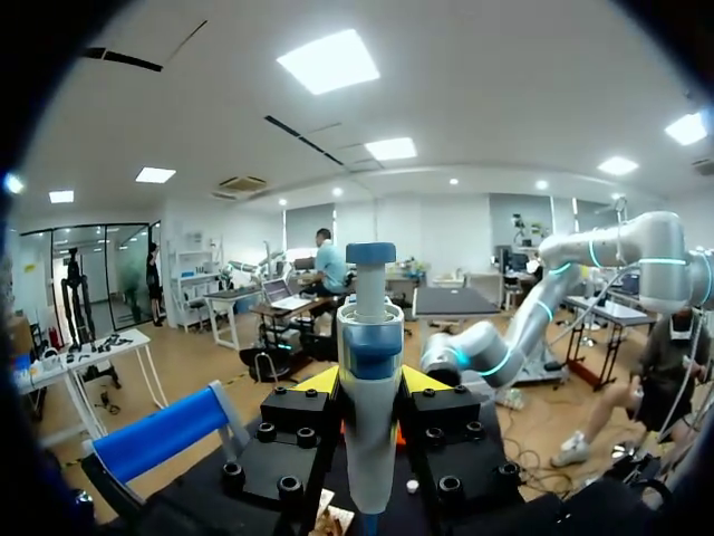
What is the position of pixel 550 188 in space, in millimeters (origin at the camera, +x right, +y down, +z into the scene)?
(3767, -1900, 3579)

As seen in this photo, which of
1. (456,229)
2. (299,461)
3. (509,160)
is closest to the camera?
(299,461)

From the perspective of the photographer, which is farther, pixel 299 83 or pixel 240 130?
pixel 240 130

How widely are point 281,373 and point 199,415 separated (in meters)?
1.209

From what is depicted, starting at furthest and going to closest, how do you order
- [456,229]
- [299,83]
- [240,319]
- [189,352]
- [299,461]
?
[456,229]
[240,319]
[189,352]
[299,83]
[299,461]

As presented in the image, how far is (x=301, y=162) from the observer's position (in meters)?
3.129

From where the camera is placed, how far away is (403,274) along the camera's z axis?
409.7 cm

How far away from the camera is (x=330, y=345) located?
1691mm

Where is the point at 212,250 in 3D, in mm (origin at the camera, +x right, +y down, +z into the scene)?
(-3270, -608, 4162)

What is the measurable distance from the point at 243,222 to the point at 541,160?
6.175m

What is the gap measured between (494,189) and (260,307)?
15.823ft

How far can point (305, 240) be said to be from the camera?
599.1cm

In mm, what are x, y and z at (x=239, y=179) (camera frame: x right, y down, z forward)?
(-2192, -1701, 3322)

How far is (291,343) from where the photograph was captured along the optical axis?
2.591 m

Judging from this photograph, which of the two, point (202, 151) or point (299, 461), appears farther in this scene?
point (202, 151)

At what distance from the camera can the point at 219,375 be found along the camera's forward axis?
206.9cm

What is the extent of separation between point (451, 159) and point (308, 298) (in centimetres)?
291.9

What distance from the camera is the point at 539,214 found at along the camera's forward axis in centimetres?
433.8

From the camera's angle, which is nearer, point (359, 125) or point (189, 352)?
point (359, 125)

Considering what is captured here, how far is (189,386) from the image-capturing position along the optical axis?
1.731 metres

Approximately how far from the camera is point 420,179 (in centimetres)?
397.3

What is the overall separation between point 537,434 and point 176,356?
13.085 feet

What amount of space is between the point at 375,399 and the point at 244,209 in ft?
19.836
